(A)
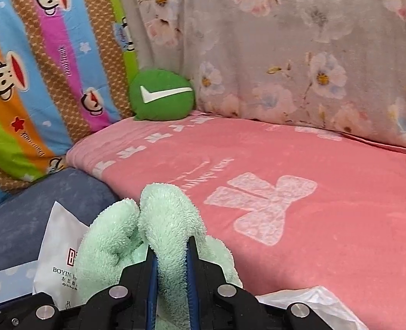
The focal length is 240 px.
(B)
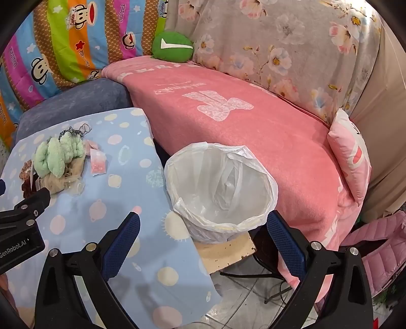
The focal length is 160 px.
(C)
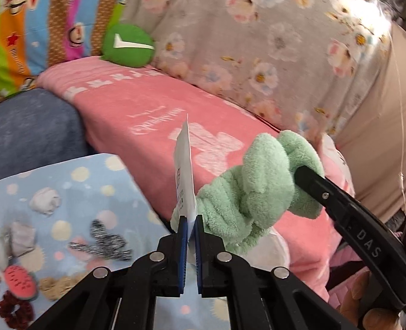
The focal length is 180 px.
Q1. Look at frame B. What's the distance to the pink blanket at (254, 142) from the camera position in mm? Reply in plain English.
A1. Around 448 millimetres.

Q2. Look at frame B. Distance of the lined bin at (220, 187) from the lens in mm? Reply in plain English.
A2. 509 millimetres or so.

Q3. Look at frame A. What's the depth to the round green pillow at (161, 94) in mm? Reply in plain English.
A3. Somewhere near 1212 millimetres.

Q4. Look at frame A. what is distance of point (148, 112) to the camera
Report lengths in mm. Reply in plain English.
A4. Its depth is about 1227 millimetres.

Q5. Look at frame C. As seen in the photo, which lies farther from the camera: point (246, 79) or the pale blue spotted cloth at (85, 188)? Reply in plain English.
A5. Point (246, 79), by depth.

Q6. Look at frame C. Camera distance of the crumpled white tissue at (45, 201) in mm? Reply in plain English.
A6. The camera is 259 millimetres from the crumpled white tissue at (45, 201).

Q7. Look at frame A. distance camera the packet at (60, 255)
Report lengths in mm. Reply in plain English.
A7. About 153 millimetres from the camera.

